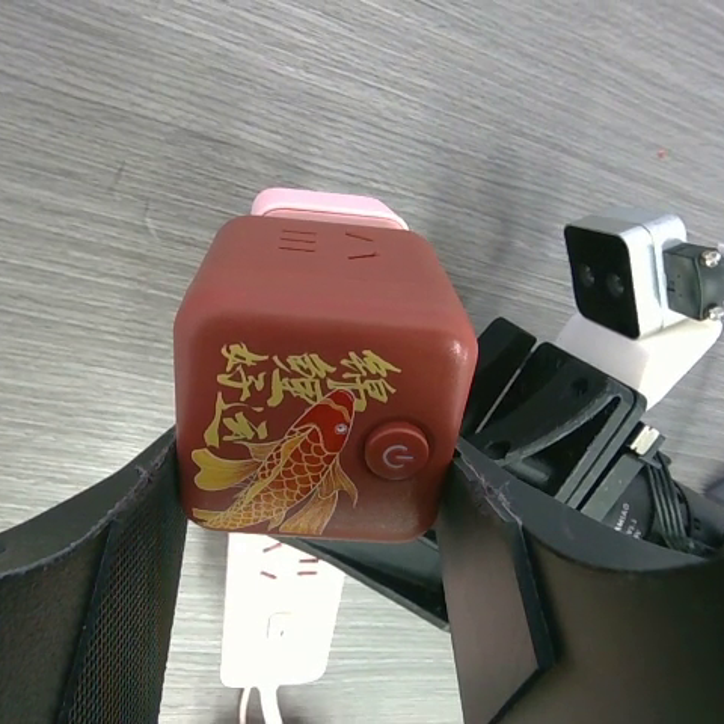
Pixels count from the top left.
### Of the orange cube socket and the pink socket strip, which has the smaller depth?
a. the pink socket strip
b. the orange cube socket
b.

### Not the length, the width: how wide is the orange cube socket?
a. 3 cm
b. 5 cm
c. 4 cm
b.

